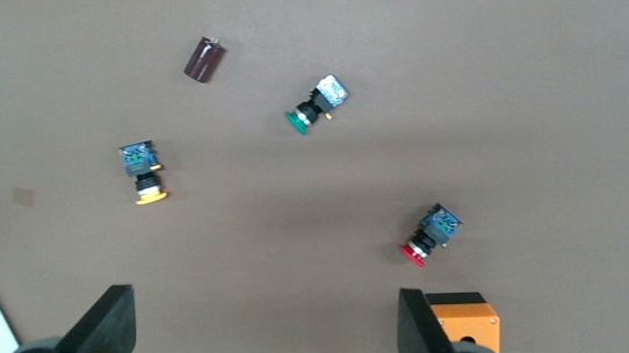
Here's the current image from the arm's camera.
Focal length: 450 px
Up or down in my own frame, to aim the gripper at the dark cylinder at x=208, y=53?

Up.

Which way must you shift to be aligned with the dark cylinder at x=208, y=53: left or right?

Left.

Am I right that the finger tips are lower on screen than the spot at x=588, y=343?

No.

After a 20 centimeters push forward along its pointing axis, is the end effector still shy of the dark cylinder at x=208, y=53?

Yes.

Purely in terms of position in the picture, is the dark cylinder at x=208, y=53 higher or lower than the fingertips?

Higher.

